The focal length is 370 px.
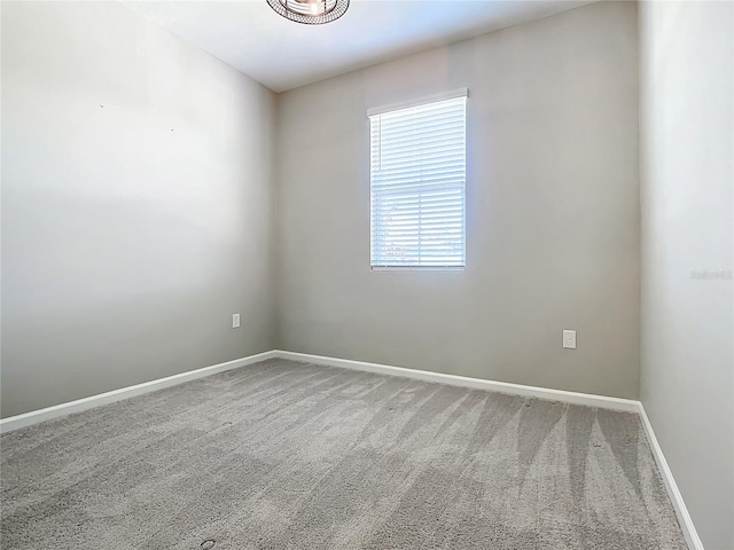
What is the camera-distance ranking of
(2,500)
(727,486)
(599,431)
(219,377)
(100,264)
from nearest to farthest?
1. (727,486)
2. (2,500)
3. (599,431)
4. (100,264)
5. (219,377)

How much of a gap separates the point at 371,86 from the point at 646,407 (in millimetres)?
2986

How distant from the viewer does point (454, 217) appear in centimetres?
277

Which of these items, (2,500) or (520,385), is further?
(520,385)

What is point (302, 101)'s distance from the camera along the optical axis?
350cm

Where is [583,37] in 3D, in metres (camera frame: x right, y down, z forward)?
(1.39, -1.53, 2.35)

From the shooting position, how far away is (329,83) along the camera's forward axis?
11.0ft

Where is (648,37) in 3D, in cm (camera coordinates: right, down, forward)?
(145, -123, 189)

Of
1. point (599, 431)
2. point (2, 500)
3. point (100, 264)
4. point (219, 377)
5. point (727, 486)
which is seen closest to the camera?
point (727, 486)

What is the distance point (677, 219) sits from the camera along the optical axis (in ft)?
4.51

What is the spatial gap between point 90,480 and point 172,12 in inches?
111

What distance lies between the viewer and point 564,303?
2.41 m

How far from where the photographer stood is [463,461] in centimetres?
164

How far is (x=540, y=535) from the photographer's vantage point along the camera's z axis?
1181 millimetres

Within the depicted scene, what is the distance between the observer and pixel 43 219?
2072 mm

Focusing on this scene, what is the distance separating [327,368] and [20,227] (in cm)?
226

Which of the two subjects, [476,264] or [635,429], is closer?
[635,429]

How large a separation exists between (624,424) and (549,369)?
1.68ft

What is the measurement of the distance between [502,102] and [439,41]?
2.27ft

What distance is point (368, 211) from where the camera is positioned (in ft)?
10.4

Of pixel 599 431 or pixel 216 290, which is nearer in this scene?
pixel 599 431

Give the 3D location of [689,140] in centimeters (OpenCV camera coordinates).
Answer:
(108, -45, 122)

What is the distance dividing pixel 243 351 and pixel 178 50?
8.12ft
